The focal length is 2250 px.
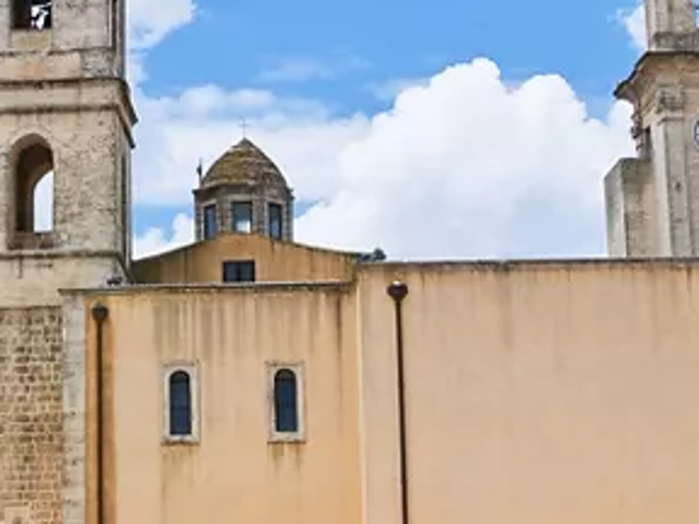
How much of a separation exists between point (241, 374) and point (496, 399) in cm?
271

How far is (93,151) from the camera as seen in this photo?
2581 cm

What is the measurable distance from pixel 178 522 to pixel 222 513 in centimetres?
47

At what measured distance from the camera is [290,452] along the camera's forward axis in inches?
935

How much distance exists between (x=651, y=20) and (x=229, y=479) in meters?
8.19

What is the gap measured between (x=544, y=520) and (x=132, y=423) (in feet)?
14.3

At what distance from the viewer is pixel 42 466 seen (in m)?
25.1

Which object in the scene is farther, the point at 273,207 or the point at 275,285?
the point at 273,207

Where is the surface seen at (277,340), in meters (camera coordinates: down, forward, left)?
(0.83, 23.94, 0.75)

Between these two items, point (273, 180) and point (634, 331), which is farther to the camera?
point (273, 180)

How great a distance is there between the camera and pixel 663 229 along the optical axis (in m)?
27.7

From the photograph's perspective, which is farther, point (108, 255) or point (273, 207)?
point (273, 207)

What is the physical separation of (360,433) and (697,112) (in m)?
6.64

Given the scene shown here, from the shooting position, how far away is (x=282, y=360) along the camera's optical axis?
78.4ft

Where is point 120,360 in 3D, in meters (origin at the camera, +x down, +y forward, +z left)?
(1.06, 24.03, 2.43)

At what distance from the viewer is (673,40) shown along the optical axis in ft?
90.7

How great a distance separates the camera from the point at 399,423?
2306 cm

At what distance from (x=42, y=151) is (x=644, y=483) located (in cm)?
821

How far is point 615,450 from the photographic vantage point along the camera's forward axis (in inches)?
911

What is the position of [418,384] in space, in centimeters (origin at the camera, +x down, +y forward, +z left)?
(124, 2317, -68)

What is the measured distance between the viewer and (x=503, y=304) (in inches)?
919
